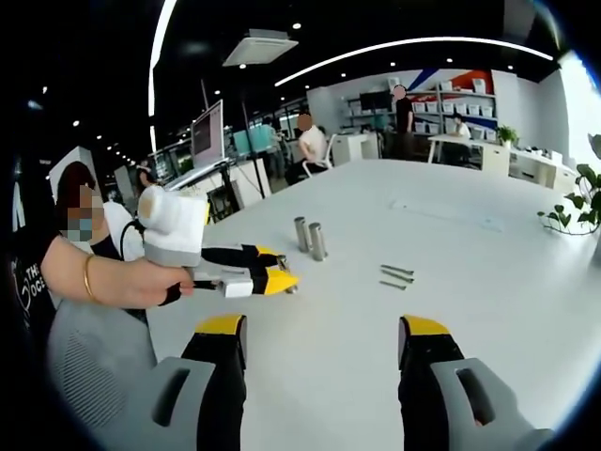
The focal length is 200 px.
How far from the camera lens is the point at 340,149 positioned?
3419 millimetres

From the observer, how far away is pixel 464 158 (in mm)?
2808

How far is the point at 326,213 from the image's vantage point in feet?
1.657

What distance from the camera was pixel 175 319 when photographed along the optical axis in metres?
0.248

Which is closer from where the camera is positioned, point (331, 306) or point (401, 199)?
point (331, 306)

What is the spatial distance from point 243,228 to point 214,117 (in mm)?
504

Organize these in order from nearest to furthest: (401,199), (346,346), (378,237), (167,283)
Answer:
1. (167,283)
2. (346,346)
3. (378,237)
4. (401,199)

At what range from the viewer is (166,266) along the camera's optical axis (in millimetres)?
156

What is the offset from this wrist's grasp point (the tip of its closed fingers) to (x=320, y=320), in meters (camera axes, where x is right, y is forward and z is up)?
(0.006, 0.105, -0.052)

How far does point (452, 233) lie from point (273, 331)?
0.363 meters

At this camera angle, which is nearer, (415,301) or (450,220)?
(415,301)

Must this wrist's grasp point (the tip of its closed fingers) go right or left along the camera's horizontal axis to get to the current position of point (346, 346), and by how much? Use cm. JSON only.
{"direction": "right", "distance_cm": 3.4}

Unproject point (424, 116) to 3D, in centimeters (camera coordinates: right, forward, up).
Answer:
(290.7, 397.5, 292.9)

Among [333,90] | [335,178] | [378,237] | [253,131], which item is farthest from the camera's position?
[333,90]

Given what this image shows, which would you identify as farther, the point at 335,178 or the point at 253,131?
the point at 253,131

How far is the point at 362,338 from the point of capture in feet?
0.645

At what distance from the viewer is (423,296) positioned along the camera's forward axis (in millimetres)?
226

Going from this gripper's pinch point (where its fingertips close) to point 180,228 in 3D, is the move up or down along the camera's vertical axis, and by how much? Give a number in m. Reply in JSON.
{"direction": "up", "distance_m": 0.063}

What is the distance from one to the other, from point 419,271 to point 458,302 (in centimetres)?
8.3

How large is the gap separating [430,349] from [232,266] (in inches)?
8.03

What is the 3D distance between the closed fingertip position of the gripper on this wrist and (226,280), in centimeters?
11.0

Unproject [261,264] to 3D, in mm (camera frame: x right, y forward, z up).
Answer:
(-63, 239, -43)

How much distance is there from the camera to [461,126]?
2.541 metres

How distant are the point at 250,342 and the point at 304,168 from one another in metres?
2.395

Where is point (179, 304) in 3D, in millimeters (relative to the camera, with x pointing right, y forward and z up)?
(-238, 280, -134)

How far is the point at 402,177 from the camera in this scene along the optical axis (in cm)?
69.3

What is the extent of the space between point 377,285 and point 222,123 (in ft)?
2.404
